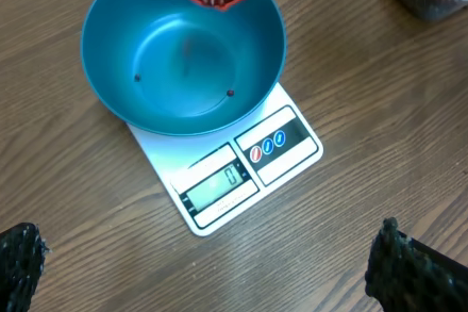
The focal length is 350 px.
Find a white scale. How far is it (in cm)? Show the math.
Position in the image: (224, 167)
Opposite edges: (163, 184), (294, 103)
Size in the image = √((294 - 163)² + (184 - 103)²) = 154 px
True size ≈ 15.1 cm
Depth = focal length × true size / size in the image = 350 × 15.1 / 154 = 34.3 cm
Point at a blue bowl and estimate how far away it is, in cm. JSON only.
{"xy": [172, 51], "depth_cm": 34.8}
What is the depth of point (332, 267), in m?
0.321
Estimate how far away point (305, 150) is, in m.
0.340
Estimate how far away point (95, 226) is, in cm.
33.0
